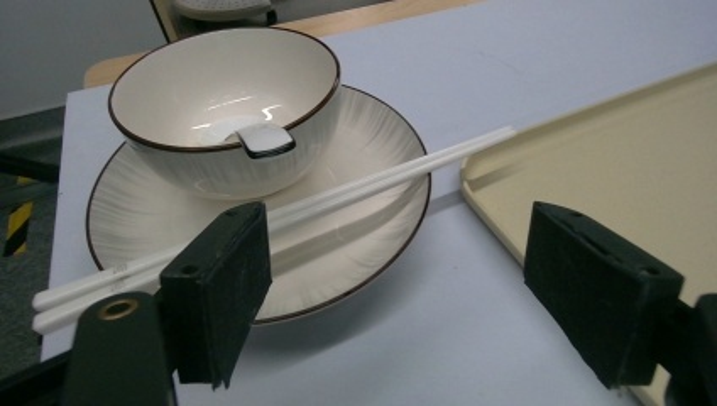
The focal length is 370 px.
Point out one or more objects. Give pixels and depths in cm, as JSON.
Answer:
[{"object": "spoon", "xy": [262, 141], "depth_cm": 13.2}, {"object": "dark-rimmed white bowl", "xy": [220, 109], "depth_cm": 22.9}, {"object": "ribbed white plate", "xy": [371, 210], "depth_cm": 21.3}]

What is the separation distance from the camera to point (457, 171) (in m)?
0.243

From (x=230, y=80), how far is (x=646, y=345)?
0.232 metres

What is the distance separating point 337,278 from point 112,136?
21.2 cm

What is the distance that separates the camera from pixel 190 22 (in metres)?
1.681

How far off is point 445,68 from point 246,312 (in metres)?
0.304

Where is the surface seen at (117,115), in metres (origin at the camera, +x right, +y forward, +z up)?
(-0.113, 0.170, 0.041)

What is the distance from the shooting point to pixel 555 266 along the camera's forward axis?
0.086 m

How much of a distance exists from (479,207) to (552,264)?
0.412 feet

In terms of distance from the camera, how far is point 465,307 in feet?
0.597

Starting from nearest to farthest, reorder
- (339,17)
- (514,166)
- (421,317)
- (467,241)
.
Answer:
(421,317) < (467,241) < (514,166) < (339,17)

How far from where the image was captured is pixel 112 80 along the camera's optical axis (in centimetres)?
35.7

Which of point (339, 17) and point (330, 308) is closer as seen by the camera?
point (330, 308)

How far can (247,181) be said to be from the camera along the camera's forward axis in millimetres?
172

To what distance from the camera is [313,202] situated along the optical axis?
0.627 ft

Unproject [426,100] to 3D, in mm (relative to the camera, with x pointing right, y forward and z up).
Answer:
(55, 294, 82)

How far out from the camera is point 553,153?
0.823 ft
